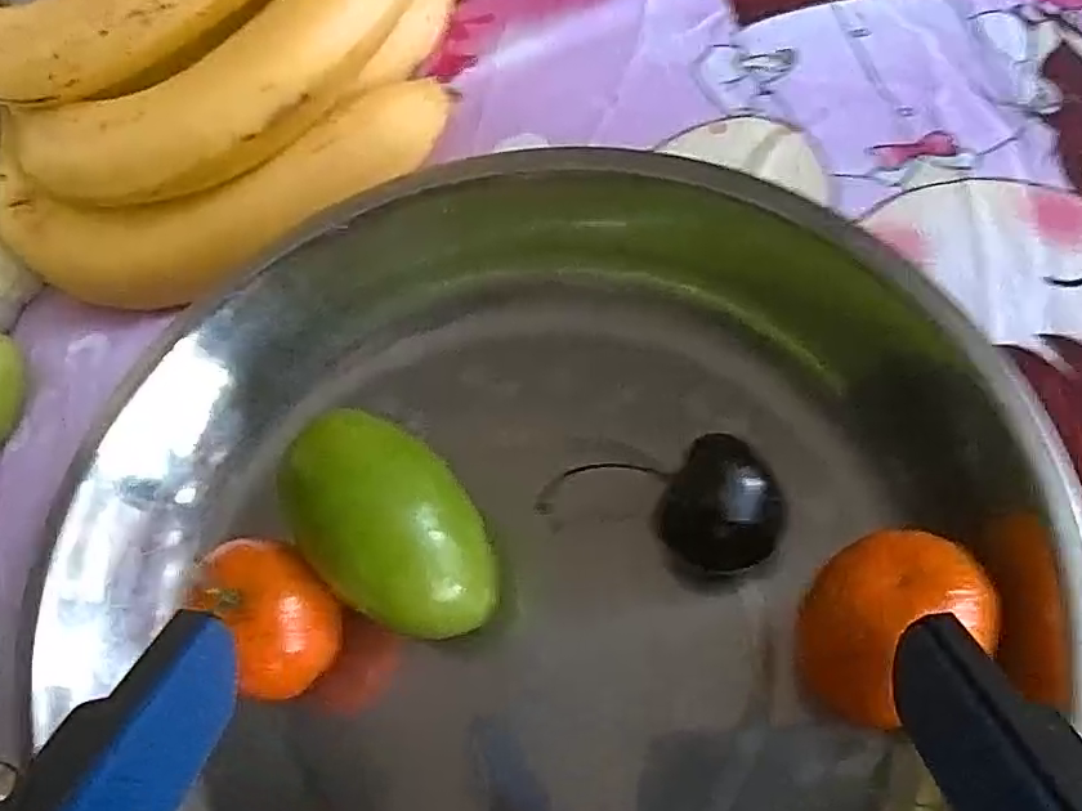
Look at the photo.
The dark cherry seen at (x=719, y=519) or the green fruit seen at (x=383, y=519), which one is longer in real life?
green fruit
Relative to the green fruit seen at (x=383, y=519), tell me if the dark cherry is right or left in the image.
right
